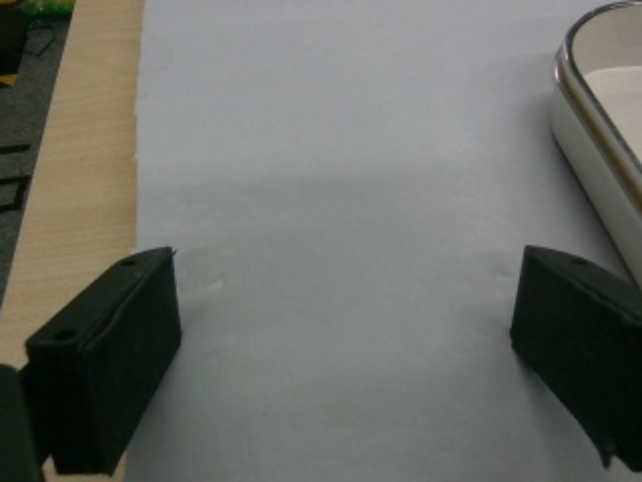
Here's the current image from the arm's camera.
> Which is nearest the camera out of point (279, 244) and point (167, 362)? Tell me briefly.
Point (167, 362), I think.
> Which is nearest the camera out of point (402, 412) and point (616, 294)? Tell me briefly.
Point (616, 294), I think.
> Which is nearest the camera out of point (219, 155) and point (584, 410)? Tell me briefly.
Point (584, 410), I think.
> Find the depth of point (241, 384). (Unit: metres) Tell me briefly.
Approximately 0.101 metres.
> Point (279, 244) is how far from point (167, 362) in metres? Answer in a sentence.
I'd say 0.042 metres.
